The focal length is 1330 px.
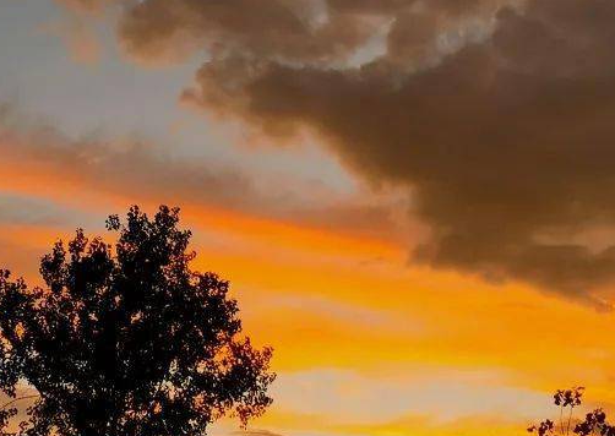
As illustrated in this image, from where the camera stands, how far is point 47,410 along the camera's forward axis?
149ft

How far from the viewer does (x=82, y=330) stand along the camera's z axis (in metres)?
45.5

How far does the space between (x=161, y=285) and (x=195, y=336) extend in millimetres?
2138

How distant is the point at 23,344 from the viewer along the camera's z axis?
1797 inches

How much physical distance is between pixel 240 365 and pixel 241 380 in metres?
0.51

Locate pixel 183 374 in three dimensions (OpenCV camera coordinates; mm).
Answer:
(-4254, 5352, 45719)

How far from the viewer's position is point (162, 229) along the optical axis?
47.2 m

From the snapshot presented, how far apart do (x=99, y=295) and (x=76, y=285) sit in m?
0.88

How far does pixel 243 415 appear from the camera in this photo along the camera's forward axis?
46.8 metres

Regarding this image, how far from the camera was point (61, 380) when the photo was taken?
4514cm

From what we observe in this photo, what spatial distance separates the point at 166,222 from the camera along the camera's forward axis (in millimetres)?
47282

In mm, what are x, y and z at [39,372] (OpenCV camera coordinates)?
(-9062, 5258, 45424)

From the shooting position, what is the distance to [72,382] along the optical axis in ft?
148

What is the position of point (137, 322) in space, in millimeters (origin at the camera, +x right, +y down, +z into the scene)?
(-5772, 3573, 45567)

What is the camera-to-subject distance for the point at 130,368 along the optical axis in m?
44.8
